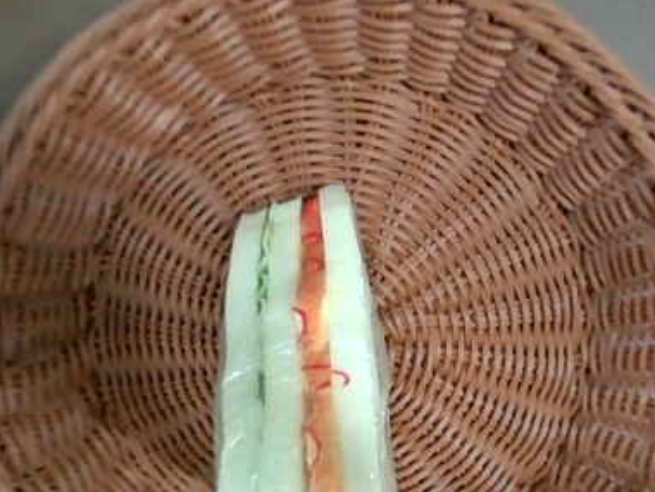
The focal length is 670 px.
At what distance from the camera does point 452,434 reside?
279 millimetres

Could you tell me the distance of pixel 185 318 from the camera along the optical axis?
289mm

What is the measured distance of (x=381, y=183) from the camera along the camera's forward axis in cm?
28.2

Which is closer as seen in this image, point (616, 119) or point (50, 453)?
point (616, 119)

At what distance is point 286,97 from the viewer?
287 mm

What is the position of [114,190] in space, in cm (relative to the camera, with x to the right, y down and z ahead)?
(-8.8, -2.2, 28.6)

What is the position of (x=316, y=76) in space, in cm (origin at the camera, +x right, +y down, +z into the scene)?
(-0.4, -7.0, 28.7)

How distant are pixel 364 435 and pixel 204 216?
12.8 cm

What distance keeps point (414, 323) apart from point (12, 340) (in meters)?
0.161

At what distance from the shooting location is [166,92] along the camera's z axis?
272 mm

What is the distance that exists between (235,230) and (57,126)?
0.077m

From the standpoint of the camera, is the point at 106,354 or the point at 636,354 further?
the point at 106,354

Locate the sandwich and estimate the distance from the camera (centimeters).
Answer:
[300,437], 19.8 centimeters

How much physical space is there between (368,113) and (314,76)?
27 millimetres

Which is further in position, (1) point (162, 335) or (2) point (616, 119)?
(1) point (162, 335)

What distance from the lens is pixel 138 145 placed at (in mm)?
284

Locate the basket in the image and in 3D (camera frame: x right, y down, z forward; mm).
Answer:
(548, 228), at (93, -7, 278)

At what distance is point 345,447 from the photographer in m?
0.196

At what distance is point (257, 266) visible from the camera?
0.821 feet
